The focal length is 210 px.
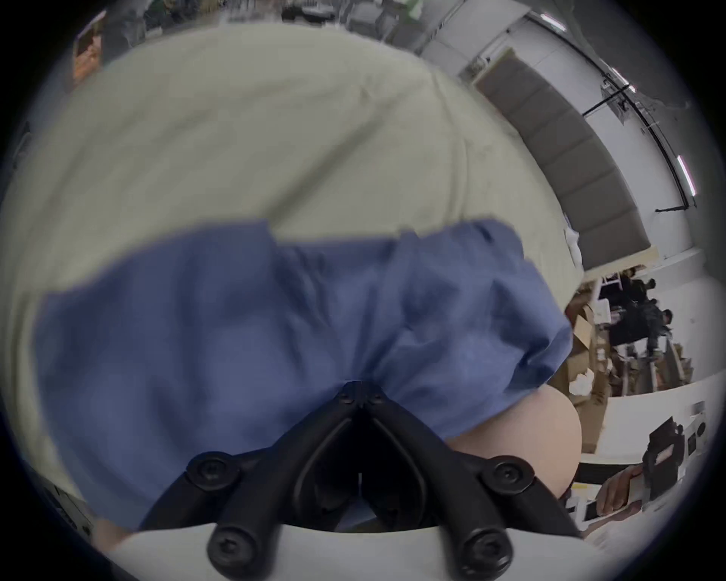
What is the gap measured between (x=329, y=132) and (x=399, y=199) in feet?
0.318

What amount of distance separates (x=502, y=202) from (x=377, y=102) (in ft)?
0.824

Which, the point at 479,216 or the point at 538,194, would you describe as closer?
the point at 479,216

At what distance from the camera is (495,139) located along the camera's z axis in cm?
42.8

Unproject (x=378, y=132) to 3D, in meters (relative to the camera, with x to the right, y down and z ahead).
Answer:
(0.017, -0.177, 0.197)

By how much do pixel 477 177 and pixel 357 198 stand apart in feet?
0.744

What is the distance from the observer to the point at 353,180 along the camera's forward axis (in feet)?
0.540

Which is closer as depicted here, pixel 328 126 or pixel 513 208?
pixel 328 126

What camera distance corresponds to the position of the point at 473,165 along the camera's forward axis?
27.9 centimetres

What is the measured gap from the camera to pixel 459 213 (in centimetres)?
21.5

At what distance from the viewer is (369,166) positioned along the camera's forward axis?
0.175 m

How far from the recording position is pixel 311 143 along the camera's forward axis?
0.157 meters

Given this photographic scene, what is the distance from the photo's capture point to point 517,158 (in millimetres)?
478

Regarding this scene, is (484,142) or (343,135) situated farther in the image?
(484,142)

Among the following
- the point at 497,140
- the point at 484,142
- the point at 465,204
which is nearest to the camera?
the point at 465,204

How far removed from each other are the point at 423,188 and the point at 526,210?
330mm

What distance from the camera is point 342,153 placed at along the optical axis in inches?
6.55

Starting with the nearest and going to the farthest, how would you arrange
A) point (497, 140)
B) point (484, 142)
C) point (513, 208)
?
point (513, 208) → point (484, 142) → point (497, 140)

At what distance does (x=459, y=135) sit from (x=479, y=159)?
0.058 m

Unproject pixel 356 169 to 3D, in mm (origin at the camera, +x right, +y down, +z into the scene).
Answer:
(-6, -106, 168)

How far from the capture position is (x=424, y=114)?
0.877 feet

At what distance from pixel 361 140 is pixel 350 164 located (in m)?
0.044

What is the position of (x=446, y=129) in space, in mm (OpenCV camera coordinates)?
(144, -278, 282)
